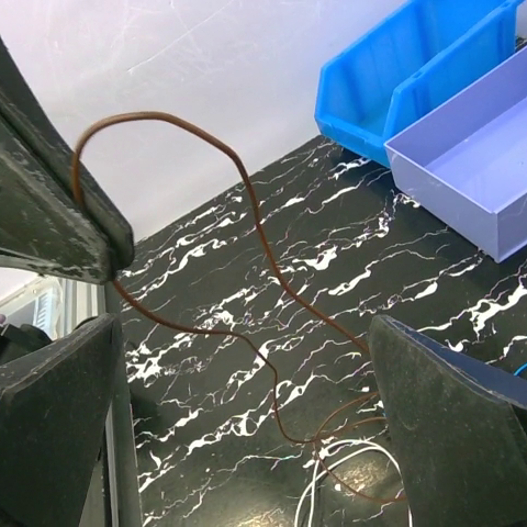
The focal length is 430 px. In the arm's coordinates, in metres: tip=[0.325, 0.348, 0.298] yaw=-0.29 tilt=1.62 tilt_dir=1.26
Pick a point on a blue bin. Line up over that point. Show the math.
Blue bin: at (412, 77)
Spot straight below the gripper: (389, 514)
Gap right in the image ≈ 0.137 m
Gap up in the image ≈ 0.396 m
Image right, in the arm's axes = (cos(yaw), sin(yaw)) = (cos(-0.29), sin(-0.29)) = (0.958, -0.286)
Image up, in the arm's axes = (-sin(yaw), cos(yaw)) = (0.286, 0.958)
Move = gap right × image right + gap up × image up = 0.137 × (0.958, -0.286) + 0.396 × (0.286, 0.958) = (0.245, 0.340) m
Goal = tip + move = (0.325, 0.348) + (0.245, 0.340) = (0.570, 0.688) m
Length of the move = √(0.245² + 0.340²) = 0.419 m
Lined up to begin with (within 0.02 m)? 0.419 ≥ 0.02, so no
